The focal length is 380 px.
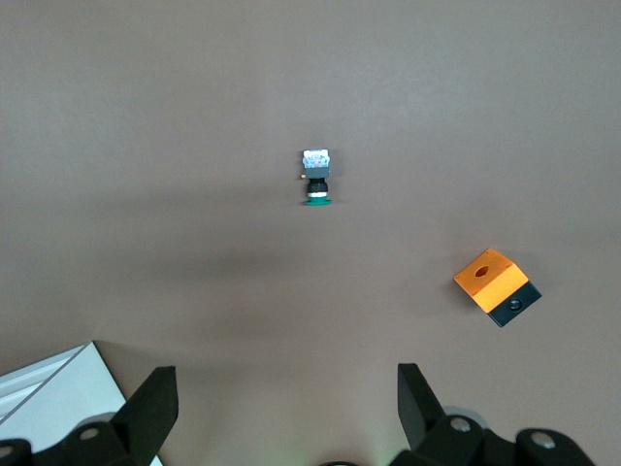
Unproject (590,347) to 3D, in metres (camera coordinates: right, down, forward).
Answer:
(0.454, 0.184, 0.608)

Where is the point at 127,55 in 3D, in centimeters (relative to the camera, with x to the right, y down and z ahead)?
(-25.1, -24.2, 50.3)

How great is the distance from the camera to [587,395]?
2.076 feet

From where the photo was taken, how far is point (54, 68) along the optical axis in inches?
20.03

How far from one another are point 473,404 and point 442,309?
0.19 metres

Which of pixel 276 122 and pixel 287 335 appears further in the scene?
pixel 287 335

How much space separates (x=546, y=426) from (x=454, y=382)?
0.630ft

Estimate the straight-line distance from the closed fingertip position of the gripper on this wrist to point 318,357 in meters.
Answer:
0.48

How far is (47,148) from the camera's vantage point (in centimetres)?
53.6

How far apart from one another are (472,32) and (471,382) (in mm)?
538

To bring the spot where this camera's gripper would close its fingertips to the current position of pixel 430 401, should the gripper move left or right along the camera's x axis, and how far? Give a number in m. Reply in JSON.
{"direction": "right", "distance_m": 0.048}

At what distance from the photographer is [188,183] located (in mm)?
548

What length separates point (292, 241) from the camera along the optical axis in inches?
22.39

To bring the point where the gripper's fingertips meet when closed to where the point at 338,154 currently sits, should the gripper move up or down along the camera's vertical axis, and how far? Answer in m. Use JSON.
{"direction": "up", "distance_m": 0.173}

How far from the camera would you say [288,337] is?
0.61 meters

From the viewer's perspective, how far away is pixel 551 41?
0.49 meters

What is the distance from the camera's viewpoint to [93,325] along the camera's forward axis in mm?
609

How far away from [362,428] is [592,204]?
0.52 meters

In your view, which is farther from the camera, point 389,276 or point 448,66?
point 389,276

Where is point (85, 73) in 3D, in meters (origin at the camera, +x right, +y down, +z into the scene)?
(-0.311, -0.221, 0.510)

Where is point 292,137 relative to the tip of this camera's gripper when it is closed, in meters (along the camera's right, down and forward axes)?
(-0.018, -0.196, 0.365)

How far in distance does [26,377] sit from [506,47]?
0.85 m

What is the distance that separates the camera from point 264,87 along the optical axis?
0.51m

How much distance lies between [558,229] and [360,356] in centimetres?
36.2

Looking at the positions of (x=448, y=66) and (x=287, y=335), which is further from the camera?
(x=287, y=335)
